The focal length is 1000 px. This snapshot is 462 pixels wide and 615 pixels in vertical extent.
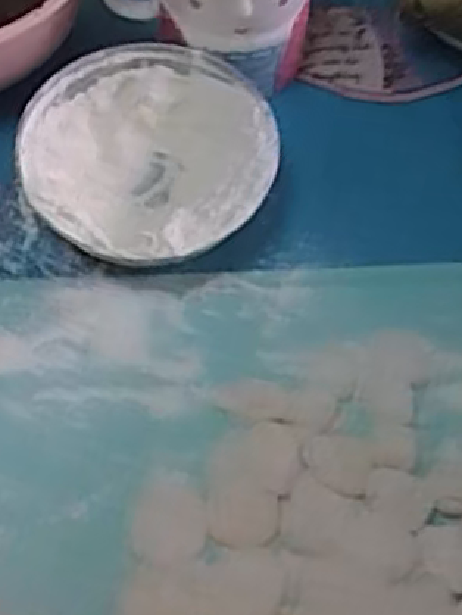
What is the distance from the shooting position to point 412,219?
570 mm

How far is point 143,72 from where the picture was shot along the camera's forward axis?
22.67 inches

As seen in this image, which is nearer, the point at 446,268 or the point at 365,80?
the point at 446,268

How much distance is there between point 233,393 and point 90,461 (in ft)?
0.260

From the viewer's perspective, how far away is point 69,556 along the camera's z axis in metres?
0.490

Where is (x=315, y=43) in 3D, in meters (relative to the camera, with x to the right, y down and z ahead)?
(0.054, -0.168, 0.624)

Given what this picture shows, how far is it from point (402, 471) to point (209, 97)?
226 mm

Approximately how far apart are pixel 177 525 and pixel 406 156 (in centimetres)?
24.8

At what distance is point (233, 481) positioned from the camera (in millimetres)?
503

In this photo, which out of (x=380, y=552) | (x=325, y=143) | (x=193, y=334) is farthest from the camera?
(x=325, y=143)

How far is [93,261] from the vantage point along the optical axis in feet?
1.826

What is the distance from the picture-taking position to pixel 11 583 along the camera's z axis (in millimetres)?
484

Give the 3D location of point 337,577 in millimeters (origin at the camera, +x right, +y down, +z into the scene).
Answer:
(47, 120, 485)

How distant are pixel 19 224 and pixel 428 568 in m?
0.279

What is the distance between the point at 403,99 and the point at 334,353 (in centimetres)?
17.7

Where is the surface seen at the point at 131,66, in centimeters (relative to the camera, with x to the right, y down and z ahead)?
(-5.8, -14.2, 57.6)

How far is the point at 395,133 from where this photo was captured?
0.598m

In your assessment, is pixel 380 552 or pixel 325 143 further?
pixel 325 143

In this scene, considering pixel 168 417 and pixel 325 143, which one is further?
pixel 325 143

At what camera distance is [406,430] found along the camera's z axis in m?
0.515

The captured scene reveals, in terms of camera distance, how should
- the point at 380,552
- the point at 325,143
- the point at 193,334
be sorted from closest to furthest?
the point at 380,552 < the point at 193,334 < the point at 325,143

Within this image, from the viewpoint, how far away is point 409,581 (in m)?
0.486
